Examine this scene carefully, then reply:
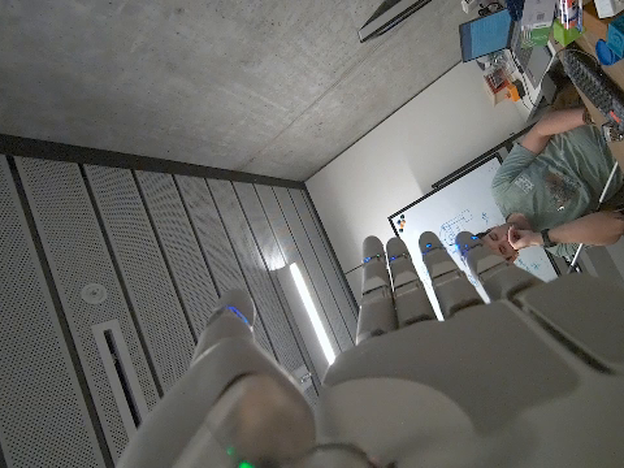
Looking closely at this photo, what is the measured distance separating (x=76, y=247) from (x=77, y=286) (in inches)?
5.64

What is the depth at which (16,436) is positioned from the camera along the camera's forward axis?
2.869 feet

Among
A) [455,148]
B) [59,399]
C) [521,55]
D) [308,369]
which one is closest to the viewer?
[59,399]

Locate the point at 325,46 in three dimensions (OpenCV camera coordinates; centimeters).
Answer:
(7.7, -83.0, 143.5)

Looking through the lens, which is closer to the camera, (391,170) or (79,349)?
(79,349)

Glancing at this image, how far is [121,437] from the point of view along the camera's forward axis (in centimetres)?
102.1

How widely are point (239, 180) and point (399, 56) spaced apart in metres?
1.268

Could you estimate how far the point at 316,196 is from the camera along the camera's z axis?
8.973ft

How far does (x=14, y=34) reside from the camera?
937mm

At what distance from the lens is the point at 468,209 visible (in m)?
1.790

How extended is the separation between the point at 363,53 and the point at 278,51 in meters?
0.511

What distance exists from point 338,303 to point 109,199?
1.596 m

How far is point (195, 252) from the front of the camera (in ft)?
5.144

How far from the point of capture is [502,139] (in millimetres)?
1948

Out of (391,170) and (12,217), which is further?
(391,170)

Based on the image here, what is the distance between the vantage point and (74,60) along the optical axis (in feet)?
3.482

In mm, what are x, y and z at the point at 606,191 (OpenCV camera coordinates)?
(1135, -151, 984)

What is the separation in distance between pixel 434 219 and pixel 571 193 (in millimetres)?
804

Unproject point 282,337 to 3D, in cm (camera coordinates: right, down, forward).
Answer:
(-16.4, 57.3, 173.7)

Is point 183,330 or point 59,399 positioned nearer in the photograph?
point 59,399

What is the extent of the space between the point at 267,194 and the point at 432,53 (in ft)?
4.733

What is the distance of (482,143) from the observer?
6.589ft

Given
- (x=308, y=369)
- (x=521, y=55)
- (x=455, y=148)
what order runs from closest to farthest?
(x=521, y=55), (x=308, y=369), (x=455, y=148)
